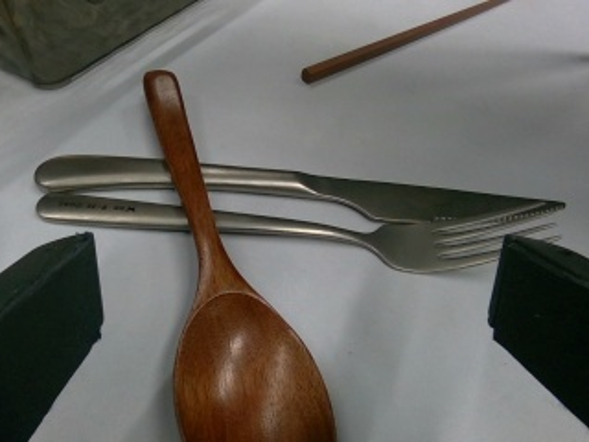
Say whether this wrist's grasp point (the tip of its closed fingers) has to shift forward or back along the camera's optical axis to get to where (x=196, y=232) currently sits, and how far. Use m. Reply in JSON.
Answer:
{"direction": "forward", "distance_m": 0.023}

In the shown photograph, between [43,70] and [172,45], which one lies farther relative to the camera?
[172,45]

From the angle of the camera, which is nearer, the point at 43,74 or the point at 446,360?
the point at 446,360

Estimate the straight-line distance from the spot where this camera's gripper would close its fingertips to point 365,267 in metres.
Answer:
0.051

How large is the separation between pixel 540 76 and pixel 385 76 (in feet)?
0.357

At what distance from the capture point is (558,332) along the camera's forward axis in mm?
70

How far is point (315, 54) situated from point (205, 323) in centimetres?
19.1

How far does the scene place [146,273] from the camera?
0.138m

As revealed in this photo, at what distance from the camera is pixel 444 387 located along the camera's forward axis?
13.3cm

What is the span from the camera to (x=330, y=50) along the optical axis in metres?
0.254

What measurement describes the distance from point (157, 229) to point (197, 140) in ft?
0.177

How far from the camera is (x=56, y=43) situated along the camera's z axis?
17.7 centimetres

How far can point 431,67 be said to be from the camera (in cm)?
26.0

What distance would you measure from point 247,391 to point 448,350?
73mm

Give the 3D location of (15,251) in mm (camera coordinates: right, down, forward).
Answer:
(-100, 11, 134)

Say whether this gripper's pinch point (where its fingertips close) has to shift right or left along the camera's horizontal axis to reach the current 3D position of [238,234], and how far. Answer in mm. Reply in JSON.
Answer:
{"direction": "left", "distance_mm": 21}

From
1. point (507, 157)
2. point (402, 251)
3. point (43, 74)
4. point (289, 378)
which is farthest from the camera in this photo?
point (507, 157)

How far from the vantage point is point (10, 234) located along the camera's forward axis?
5.42 inches

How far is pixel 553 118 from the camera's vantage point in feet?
0.798

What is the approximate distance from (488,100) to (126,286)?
0.739 feet

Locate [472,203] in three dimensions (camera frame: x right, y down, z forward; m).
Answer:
(0.078, -0.008, 0.185)

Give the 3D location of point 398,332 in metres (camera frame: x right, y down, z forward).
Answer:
(0.036, 0.039, 0.142)

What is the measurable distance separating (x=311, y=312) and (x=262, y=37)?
7.31 inches

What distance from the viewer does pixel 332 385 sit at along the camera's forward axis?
12.6 cm

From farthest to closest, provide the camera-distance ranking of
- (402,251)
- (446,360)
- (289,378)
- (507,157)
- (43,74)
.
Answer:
(507,157) → (43,74) → (402,251) → (446,360) → (289,378)

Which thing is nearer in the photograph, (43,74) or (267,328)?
(267,328)

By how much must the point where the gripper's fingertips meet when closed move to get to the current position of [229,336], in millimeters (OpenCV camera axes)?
(-19, 26, 2)
